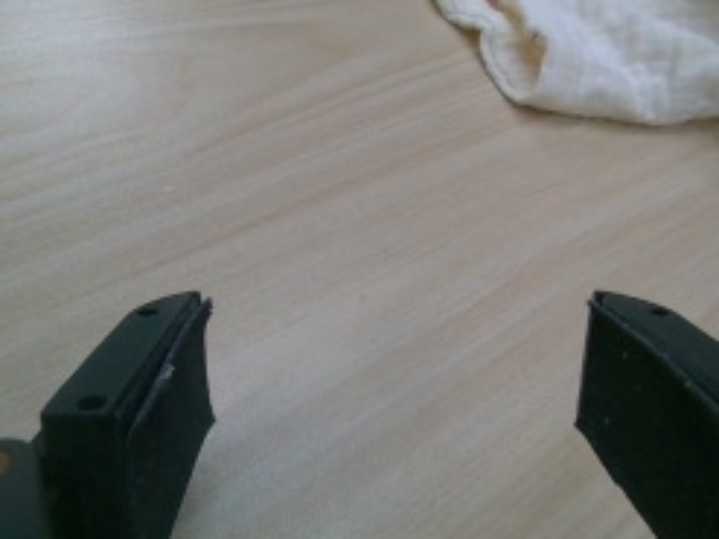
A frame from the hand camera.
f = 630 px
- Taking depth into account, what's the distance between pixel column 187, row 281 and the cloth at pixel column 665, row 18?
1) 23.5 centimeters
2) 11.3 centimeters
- 1
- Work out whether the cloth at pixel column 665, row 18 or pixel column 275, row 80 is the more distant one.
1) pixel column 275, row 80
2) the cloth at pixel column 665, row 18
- 2
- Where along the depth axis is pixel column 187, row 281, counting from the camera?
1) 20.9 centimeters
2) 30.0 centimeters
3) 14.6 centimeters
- 3
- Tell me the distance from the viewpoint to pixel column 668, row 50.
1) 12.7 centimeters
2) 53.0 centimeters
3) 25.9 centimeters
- 3
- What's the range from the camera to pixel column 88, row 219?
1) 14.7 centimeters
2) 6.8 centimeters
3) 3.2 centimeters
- 1
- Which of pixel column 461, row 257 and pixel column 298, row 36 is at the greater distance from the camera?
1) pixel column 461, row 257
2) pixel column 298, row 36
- 2
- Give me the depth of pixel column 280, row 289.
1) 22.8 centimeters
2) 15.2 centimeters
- 2
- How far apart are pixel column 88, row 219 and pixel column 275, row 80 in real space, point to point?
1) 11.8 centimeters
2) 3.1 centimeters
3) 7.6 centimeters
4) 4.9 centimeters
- 3
